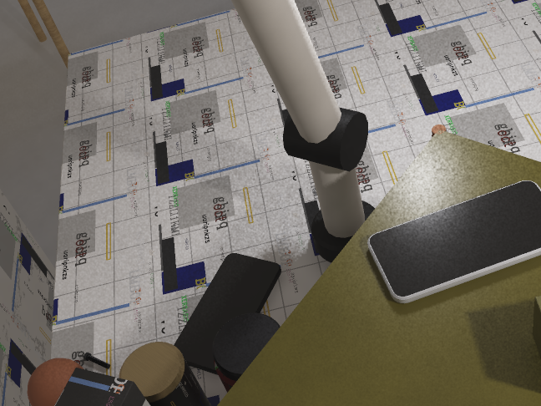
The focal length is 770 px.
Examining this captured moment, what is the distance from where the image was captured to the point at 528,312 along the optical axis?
584 mm

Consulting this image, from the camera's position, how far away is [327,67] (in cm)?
118.5

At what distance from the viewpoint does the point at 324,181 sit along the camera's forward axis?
0.84 m

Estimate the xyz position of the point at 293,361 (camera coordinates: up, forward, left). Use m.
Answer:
(-0.123, 0.599, -0.018)

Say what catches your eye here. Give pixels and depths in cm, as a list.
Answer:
- can (169, 388): 71.9 cm
- phone (467, 241): 63.0 cm

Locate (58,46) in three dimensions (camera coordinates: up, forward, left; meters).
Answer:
(0.461, 2.295, 0.623)

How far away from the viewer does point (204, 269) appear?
96.7 cm

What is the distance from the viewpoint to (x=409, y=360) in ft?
1.90

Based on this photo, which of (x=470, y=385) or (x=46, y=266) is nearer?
(x=470, y=385)

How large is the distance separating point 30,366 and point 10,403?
0.13 meters

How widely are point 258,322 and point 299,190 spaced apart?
28.6cm

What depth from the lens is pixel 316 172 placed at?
32.98 inches

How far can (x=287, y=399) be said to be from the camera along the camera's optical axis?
22.75 inches

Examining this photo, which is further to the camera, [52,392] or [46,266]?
[46,266]

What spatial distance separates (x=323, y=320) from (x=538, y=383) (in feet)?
0.55

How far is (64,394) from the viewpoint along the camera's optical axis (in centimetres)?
64.3

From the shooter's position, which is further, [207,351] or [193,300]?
[193,300]

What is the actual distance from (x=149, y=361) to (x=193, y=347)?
5.61 inches
